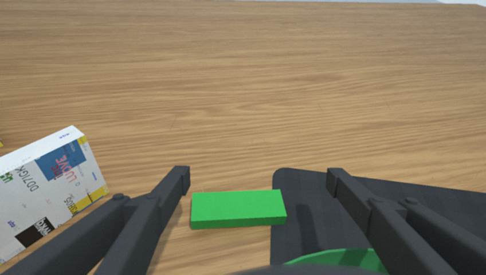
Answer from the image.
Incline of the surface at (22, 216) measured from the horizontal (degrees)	90°
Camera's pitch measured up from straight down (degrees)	49°
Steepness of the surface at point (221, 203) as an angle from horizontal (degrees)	0°
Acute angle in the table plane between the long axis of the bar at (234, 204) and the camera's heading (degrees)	81°
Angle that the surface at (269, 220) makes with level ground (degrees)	90°
